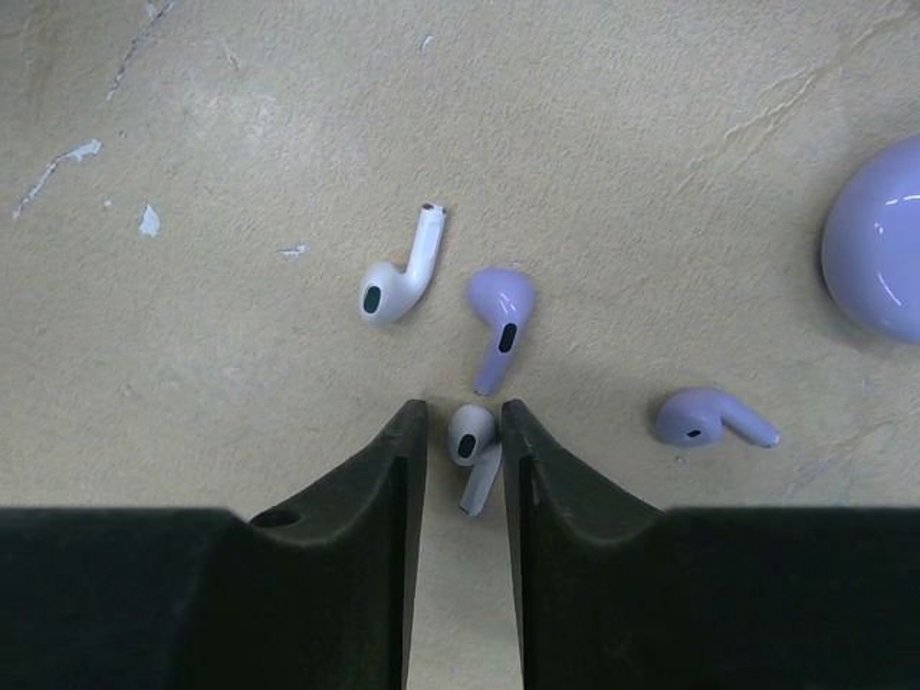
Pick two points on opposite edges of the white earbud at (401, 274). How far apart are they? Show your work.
Real size ≈ 3.0 cm
Edges: (363, 319), (443, 226)
Apparent size = √((443 - 363)² + (319 - 226)²) = 123 px
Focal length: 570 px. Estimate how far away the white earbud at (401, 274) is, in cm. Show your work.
Depth = focal length × real size / apparent size = 570 × 3.0 / 123 = 13.9 cm
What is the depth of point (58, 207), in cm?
14.0
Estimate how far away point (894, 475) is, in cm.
15.7
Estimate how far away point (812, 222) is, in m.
0.140
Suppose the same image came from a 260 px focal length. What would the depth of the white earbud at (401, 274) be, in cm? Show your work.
Depth = focal length × real size / apparent size = 260 × 3.0 / 123 = 6.3 cm
